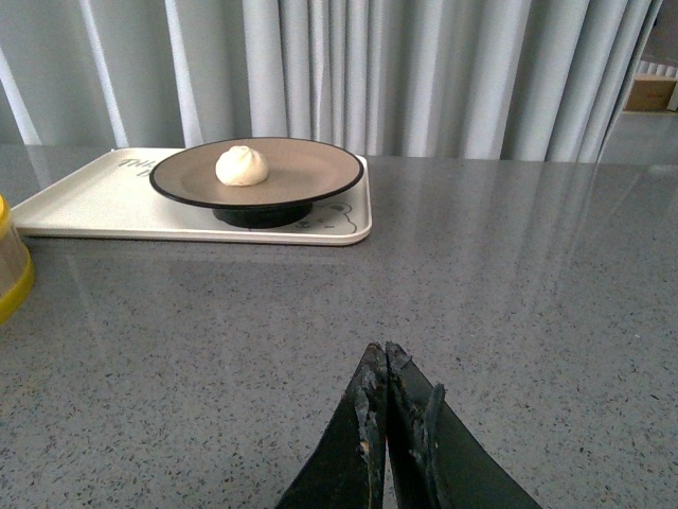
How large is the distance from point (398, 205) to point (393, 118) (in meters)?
0.236

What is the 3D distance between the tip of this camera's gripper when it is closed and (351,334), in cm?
20.4

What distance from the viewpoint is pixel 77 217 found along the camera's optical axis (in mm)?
458

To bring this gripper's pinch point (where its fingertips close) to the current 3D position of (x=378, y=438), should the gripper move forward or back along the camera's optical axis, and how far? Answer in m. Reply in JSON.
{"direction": "back", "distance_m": 0.031}

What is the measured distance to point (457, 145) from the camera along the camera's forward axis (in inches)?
28.02

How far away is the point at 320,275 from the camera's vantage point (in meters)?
0.370

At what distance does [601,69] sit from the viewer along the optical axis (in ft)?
1.963

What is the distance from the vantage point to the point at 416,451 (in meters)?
0.066

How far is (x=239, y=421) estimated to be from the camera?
0.236m

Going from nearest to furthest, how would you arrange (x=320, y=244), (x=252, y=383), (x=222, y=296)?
1. (x=252, y=383)
2. (x=222, y=296)
3. (x=320, y=244)

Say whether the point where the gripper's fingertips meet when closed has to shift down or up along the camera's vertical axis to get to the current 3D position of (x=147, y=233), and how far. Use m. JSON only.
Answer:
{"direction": "up", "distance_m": 0.048}

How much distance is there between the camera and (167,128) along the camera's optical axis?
2.303ft

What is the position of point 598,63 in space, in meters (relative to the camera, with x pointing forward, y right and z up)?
(0.593, 0.367, 0.279)

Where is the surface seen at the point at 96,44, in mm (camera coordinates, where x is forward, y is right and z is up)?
(594, -345, 307)

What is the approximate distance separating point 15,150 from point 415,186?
644 mm

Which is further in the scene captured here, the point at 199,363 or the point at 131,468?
the point at 199,363

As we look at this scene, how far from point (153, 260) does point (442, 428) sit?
36.9cm

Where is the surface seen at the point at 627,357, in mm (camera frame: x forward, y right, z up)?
(286, 197, -67)

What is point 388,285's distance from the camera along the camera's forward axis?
0.358 metres

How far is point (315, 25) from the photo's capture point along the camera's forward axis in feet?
1.899

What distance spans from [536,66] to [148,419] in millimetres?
676

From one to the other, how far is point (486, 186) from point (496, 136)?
143mm

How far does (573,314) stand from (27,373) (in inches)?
15.26

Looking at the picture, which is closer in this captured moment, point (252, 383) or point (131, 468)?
point (131, 468)

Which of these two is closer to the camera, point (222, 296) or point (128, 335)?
point (128, 335)

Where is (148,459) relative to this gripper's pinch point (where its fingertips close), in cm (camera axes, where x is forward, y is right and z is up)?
(11.4, -10.6, -8.0)

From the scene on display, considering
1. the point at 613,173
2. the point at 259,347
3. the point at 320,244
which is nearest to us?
the point at 259,347
